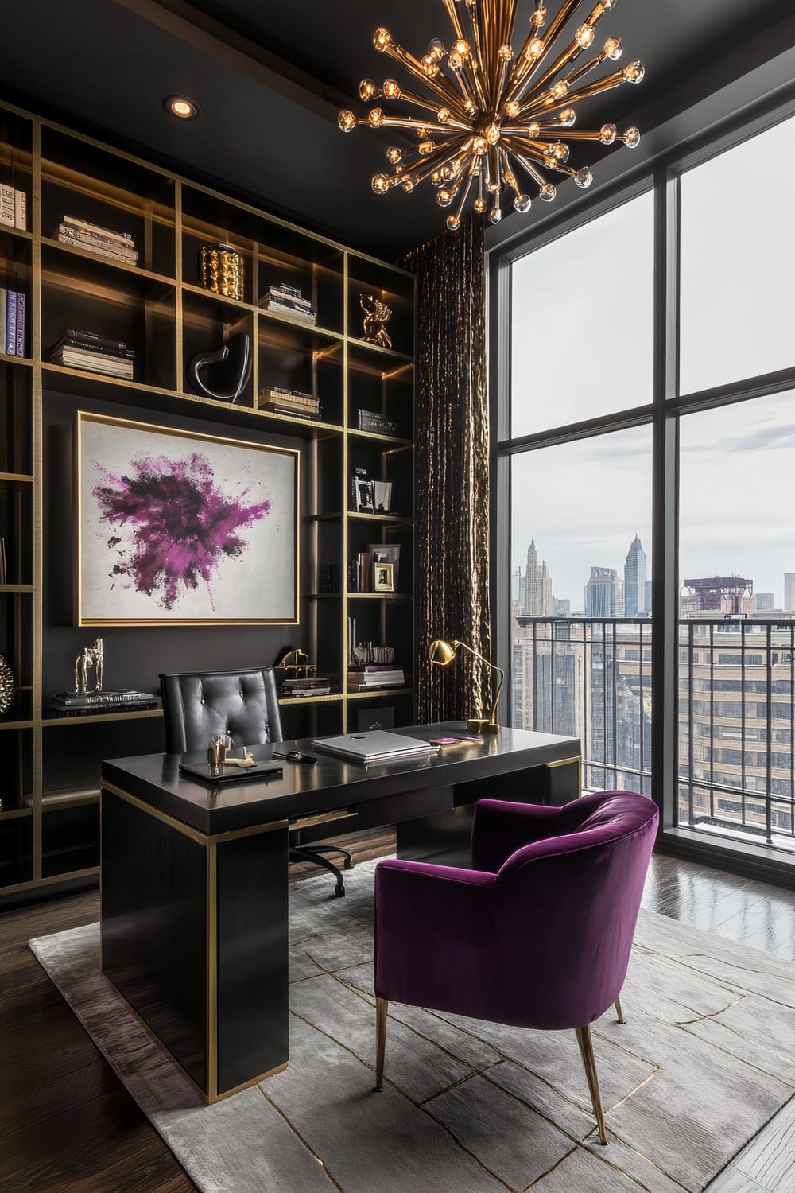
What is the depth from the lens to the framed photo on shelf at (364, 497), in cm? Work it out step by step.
Opposite edges: (362, 476), (363, 512)
Physical span parallel to the image plane ~ 21.3 cm
Span in pixels = sqrt((363 - 362)**2 + (512 - 476)**2) = 36 px
Focal length ~ 700 px
Depth = focal length * physical span / span in pixels = 700 * 21.3 / 36 = 414.2 cm
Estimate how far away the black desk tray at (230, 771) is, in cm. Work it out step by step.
Opposite edges: (178, 771), (282, 774)
Physical span parallel to the image plane ~ 27.7 cm
Span in pixels = sqrt((282 - 178)**2 + (774 - 771)**2) = 104 px
Depth = focal length * physical span / span in pixels = 700 * 27.7 / 104 = 186.4 cm
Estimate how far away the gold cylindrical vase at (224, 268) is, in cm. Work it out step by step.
Opposite edges: (222, 243), (222, 295)
Physical span parallel to the image plane ~ 26.2 cm
Span in pixels = 295 - 243 = 52 px
Depth = focal length * physical span / span in pixels = 700 * 26.2 / 52 = 352.7 cm
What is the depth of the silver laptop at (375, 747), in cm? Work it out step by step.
Opposite edges: (311, 742), (438, 748)
Physical span parallel to the image plane ~ 39.7 cm
Span in pixels = sqrt((438 - 311)**2 + (748 - 742)**2) = 127 px
Depth = focal length * physical span / span in pixels = 700 * 39.7 / 127 = 218.8 cm
